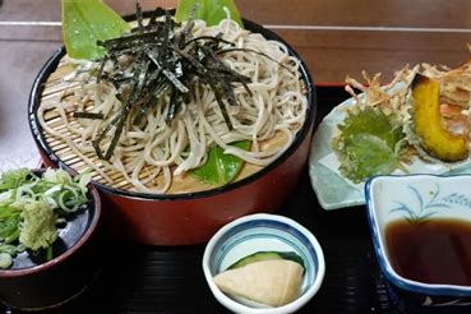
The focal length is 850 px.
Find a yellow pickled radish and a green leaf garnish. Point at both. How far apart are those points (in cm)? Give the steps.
Yellow pickled radish: pixel (263, 281), depth ≈ 57.0 cm
Green leaf garnish: pixel (366, 144), depth ≈ 68.2 cm
Difference across the image ≈ 12.6 cm
Depth difference = 68.2 - 57.0 = 11.2 cm
Total distance = √(difference across the image² + depth difference²) = √(12.6² + 11.2²) = 16.9 cm
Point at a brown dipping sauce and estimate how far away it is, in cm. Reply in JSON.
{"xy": [443, 253], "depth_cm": 60.3}
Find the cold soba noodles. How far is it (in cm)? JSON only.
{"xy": [190, 125], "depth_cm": 64.5}
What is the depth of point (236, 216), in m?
0.63
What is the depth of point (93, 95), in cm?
67.1
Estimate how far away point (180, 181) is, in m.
0.62
